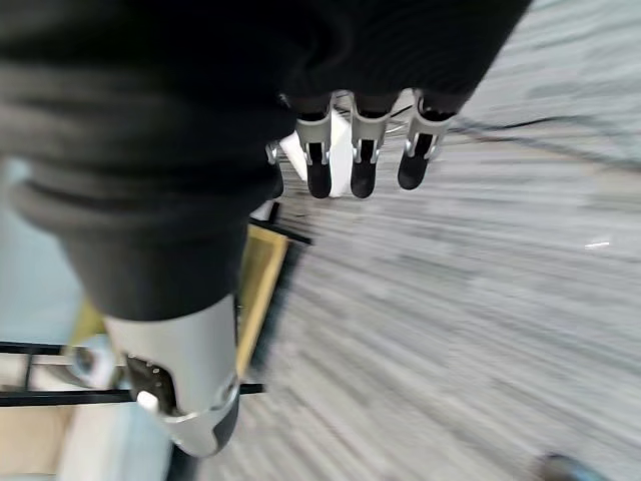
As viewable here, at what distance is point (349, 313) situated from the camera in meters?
0.847

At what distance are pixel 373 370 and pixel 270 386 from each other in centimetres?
40.7

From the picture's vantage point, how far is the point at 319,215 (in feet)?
3.426

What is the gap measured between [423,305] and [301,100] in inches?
26.54

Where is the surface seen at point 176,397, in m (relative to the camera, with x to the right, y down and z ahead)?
(-0.026, 0.028, 0.064)

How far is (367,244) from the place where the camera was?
86.0 centimetres

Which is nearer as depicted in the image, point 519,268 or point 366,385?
point 519,268

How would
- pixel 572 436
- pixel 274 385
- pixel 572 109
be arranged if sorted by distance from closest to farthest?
pixel 572 436 → pixel 572 109 → pixel 274 385

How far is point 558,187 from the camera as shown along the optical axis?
1.836 feet

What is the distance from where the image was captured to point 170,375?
60 millimetres

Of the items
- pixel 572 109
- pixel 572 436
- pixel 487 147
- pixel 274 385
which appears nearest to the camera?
pixel 572 436

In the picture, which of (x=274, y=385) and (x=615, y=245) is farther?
(x=274, y=385)

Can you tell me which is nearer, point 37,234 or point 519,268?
point 519,268

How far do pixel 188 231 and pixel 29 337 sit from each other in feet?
3.601

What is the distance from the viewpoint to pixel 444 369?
0.628m

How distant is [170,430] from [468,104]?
2.847 feet

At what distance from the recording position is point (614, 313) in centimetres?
46.5

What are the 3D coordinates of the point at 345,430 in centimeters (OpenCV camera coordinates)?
(9.6, 42.0, 76.6)

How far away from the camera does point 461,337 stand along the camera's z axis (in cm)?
62.0

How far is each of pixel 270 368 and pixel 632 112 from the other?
1033 mm

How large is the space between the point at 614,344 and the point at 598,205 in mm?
219

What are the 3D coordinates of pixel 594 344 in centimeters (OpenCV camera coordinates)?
(43.5, 13.1, 47.3)

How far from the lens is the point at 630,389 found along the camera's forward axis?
1.409 feet
